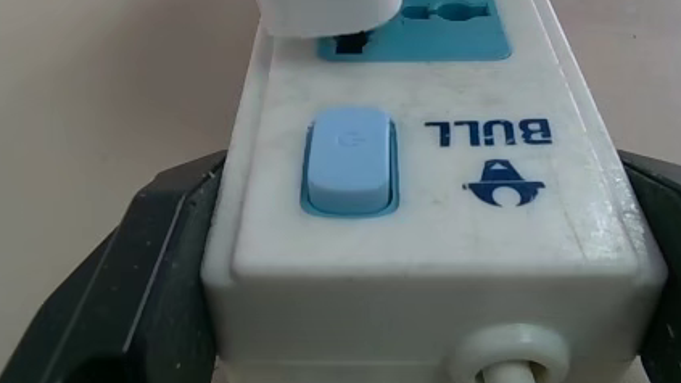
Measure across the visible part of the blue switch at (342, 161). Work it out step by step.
Actual size ≈ 1.2 cm
Endpoints: (306, 161), (395, 161)
Apparent size = 395 - 306 = 89 px
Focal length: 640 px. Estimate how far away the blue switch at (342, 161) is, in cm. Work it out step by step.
Depth = focal length · actual size / apparent size = 640 · 1.2 / 89 = 8.6 cm
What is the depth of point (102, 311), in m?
0.063
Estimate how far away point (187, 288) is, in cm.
7.3
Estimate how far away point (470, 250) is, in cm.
7.6
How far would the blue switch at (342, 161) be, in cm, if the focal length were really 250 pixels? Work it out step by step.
Depth = focal length · actual size / apparent size = 250 · 1.2 / 89 = 3.4 cm
